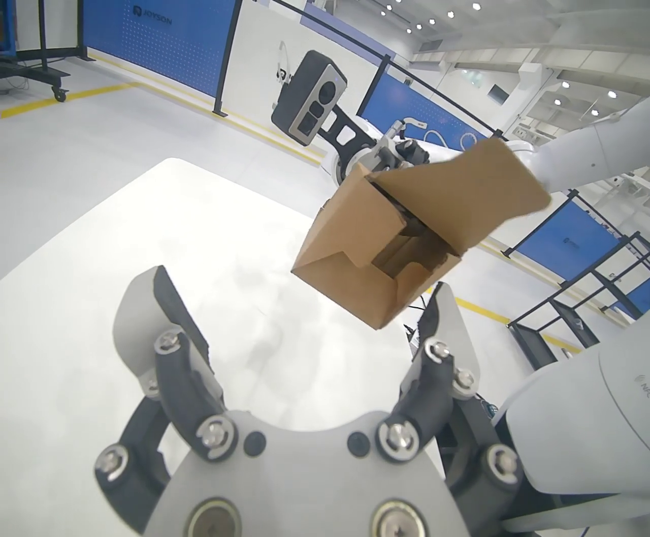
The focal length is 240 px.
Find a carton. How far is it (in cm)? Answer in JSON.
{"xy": [355, 275], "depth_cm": 16.6}
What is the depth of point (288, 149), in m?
2.787
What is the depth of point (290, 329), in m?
0.373
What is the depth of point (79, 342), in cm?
23.8
